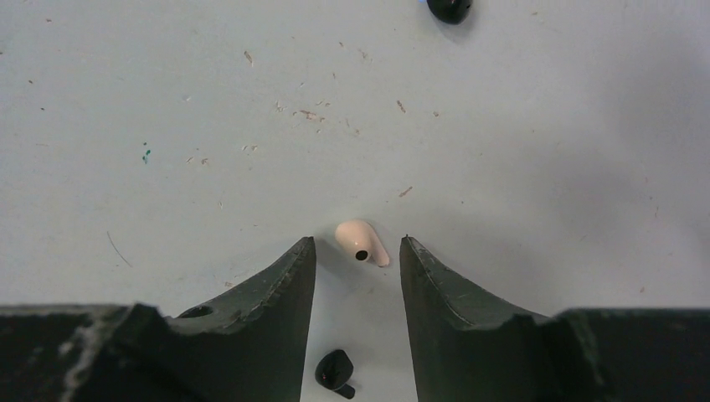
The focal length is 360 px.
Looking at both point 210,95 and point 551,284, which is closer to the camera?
point 210,95

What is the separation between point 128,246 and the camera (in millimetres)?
128

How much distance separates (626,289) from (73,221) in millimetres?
312

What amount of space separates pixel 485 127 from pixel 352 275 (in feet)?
0.301

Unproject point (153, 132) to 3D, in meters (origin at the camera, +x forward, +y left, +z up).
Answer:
(0.121, 0.069, 0.024)

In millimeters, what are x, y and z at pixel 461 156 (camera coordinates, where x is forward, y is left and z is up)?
(167, -48, 22)

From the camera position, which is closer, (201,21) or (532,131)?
(201,21)

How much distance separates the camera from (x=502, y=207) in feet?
0.606

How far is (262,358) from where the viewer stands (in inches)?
2.60

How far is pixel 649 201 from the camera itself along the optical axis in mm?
228

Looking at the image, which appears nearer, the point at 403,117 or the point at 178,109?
the point at 178,109

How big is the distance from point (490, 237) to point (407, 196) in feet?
0.186

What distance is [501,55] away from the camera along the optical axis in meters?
0.161

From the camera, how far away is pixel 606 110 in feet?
0.633

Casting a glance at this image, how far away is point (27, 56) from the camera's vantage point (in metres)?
0.104

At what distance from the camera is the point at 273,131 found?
13.5 centimetres

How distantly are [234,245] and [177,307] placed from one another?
0.033m

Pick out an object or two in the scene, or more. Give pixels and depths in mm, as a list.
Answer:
- loose cream bean-shaped earbud (358, 239): 149 mm
